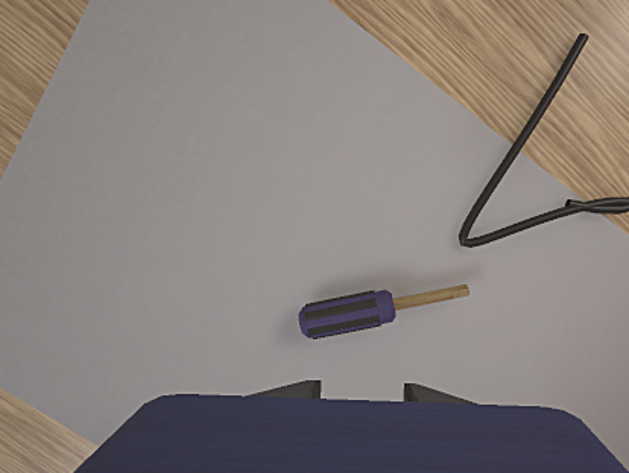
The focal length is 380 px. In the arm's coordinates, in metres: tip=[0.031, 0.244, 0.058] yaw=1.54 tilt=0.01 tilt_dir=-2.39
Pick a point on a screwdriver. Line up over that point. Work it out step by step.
Screwdriver: pixel (365, 311)
Where the gripper would land: (365, 315)
Error right in the picture ≈ 0.000 m
Error up in the picture ≈ 0.003 m
Picture right, in the arm's axes = (cos(yaw), sin(yaw)) = (cos(1.54), sin(1.54)) = (0.031, 1.000)
Picture up, in the arm's axes = (-sin(yaw), cos(yaw)) = (-1.000, 0.031)
Move = error right × picture right + error up × picture up = 0.000 × (0.031, 1.000) + 0.003 × (-1.000, 0.031) = (-0.003, 0.000) m
New position = tip + move = (0.031, 0.244) + (-0.003, 0.000) = (0.028, 0.244) m
Distance to move = √((-0.003)² + 0.000²) = 0.003 m
Already lined up (within 0.02 m)? 0.003 < 0.02, so yes
